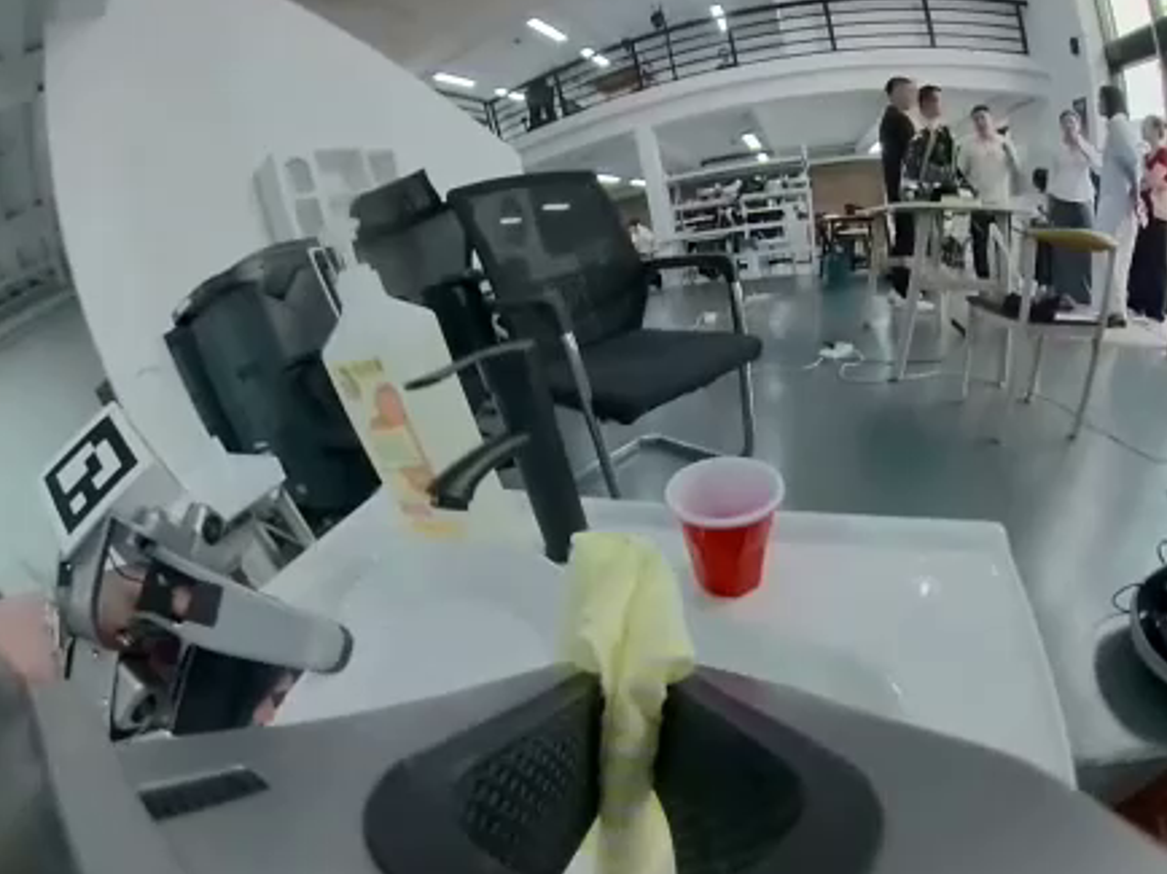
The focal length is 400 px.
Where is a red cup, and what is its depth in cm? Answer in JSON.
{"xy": [727, 501], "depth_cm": 28.1}
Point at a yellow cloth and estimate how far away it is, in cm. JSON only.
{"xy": [619, 592], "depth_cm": 10.8}
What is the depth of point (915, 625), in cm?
21.6
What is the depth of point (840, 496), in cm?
107.0
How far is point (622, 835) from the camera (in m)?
0.089
